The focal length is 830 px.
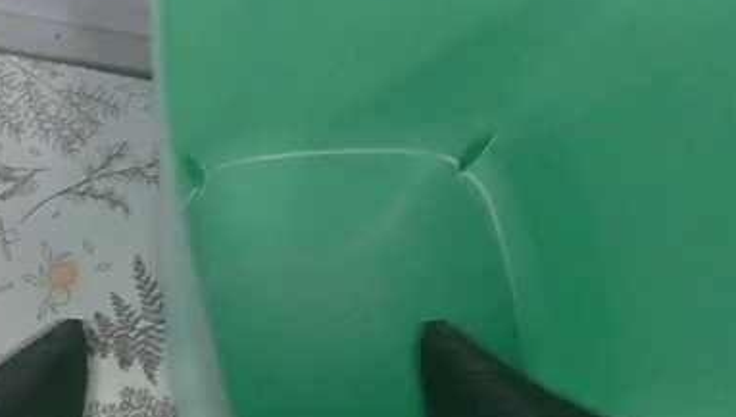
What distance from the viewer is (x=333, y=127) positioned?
1.300 feet

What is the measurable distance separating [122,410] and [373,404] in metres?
0.116

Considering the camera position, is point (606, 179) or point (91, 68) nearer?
point (606, 179)

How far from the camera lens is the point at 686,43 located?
12.16 inches

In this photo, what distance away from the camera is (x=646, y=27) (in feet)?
1.042

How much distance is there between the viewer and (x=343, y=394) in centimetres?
38.4

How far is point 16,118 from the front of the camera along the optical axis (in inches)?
15.21

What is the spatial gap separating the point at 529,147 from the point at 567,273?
0.197 ft

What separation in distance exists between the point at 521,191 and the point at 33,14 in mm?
258

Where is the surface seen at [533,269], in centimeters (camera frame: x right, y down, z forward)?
(7.7, 2.9, 40.3)

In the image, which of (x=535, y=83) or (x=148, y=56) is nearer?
(x=535, y=83)

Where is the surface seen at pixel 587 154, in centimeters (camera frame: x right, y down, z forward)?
(9.1, -2.3, 36.3)

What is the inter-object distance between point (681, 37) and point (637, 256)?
3.44 inches

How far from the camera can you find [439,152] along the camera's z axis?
0.424 metres

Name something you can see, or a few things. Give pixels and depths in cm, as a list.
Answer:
- mint-green trash bin (606, 139): 35.3 cm

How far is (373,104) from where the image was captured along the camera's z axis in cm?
38.6

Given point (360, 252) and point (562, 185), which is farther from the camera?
point (360, 252)

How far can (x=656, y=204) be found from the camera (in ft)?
1.098
